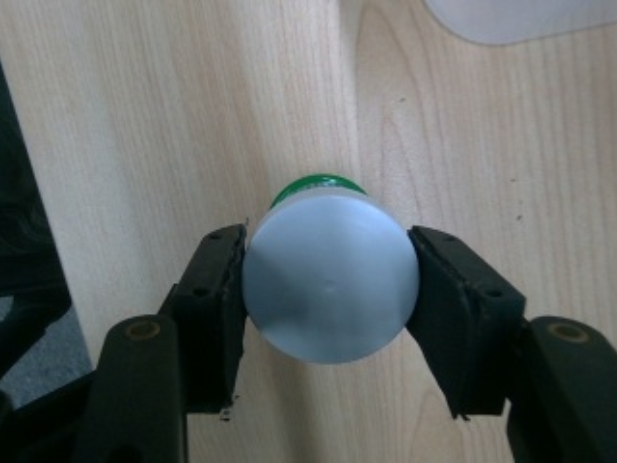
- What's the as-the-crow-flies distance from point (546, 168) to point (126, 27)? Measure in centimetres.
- 15.8 centimetres
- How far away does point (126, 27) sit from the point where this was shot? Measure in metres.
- 0.144 metres
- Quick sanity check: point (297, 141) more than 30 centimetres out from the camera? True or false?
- False
